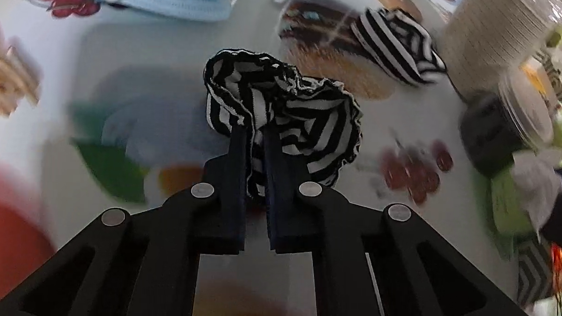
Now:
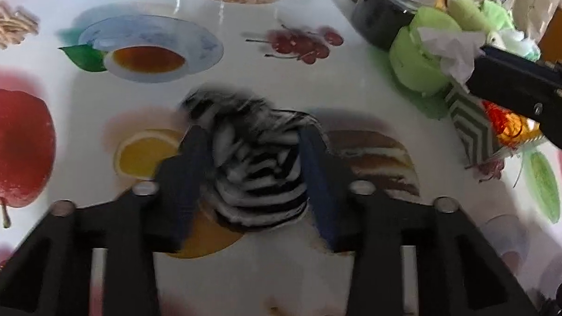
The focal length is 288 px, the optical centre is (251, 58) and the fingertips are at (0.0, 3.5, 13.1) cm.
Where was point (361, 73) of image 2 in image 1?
[462, 209]
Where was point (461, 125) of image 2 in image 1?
[525, 266]
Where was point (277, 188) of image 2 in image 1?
out of view
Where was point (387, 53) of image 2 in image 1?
[489, 182]
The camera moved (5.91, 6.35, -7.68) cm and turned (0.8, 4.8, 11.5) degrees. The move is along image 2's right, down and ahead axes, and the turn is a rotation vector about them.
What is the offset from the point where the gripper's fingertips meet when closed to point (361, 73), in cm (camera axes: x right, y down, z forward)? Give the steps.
In image 1: (462, 209)
Lens distortion: too large to triangulate
Depth by eye ≈ 22.0 cm
Right of the camera ≈ 8.9 cm
Down from the camera ≈ 1.1 cm
From the fingertips = (right, down, depth) - fingertips = (8.9, 1.1, 22.0) - (0.0, 3.5, 13.1) = (8.9, -2.4, 8.9) cm
Between the fingers? no
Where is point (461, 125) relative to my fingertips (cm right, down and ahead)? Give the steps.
In image 1: (525, 266)
Lens distortion: too large to triangulate
Depth by eye ≈ 19.0 cm
Right of the camera ≈ 17.7 cm
Down from the camera ≈ 5.6 cm
From the fingertips = (right, down, depth) - fingertips = (17.7, 5.6, 19.0) - (0.0, 3.5, 13.1) = (17.7, 2.1, 5.9) cm
Between the fingers? no
